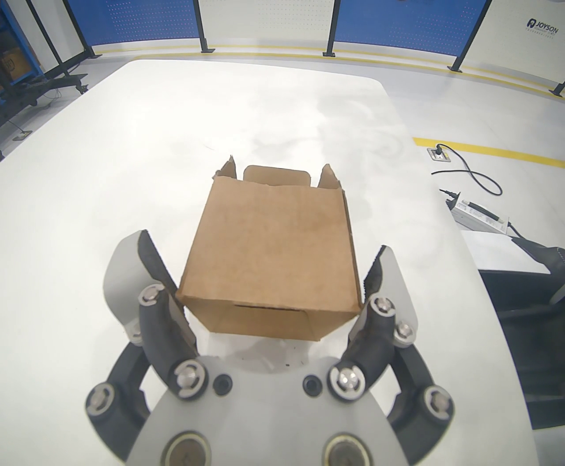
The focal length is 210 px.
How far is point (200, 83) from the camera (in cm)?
40.6
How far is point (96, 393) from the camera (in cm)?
6.1
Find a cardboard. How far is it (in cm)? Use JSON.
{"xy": [271, 266], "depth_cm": 9.9}
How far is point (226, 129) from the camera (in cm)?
31.4
